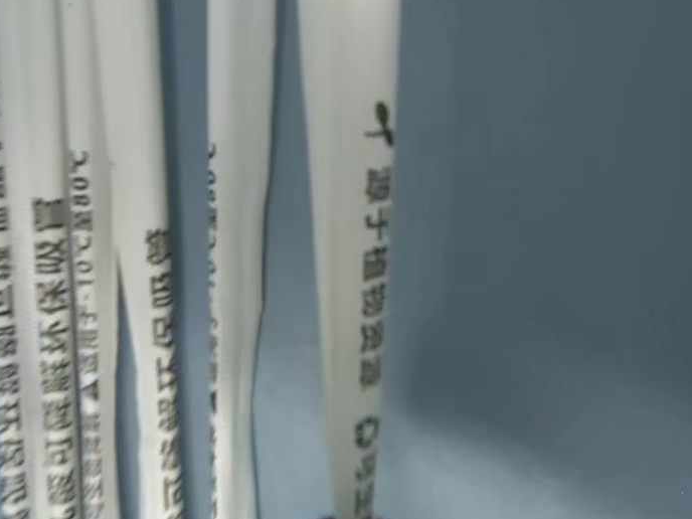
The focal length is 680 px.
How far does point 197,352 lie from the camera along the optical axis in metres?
0.131

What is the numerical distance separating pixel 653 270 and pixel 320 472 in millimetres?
68

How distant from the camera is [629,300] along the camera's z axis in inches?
4.38

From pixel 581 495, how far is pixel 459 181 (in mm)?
55

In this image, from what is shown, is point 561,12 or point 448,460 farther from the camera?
point 448,460

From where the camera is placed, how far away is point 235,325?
4.96 inches

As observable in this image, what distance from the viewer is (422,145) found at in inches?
4.40

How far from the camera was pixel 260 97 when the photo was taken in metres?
0.114

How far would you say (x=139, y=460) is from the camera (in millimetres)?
138

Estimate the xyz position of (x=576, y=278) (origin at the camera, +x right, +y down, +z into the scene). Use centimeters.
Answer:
(3.8, 0.2, 11.2)

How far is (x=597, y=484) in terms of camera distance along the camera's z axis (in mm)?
121

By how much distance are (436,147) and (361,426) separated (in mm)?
43

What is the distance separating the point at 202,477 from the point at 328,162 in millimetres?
67

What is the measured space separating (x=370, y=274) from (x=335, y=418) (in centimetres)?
1.9

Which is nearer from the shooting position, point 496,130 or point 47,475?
point 496,130

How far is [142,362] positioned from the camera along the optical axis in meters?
0.129

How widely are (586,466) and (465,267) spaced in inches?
1.49

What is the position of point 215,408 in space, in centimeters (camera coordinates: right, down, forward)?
(-2.5, 2.5, 13.1)

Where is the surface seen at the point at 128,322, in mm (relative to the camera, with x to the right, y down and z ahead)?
(-41, 10, 130)

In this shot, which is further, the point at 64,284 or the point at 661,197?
the point at 64,284

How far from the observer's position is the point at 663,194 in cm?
10.5
